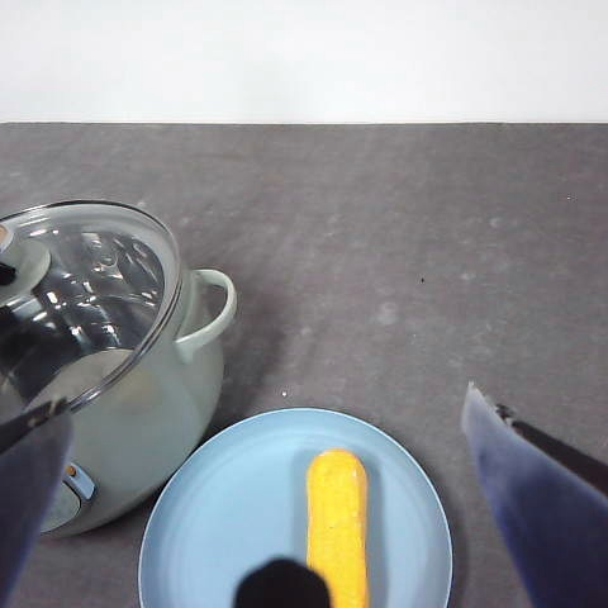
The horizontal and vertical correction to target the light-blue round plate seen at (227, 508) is 33 mm left and 214 mm down.
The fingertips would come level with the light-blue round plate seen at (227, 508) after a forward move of 213 mm.
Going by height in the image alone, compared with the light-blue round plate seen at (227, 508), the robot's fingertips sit higher.
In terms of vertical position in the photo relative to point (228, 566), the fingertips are further up.
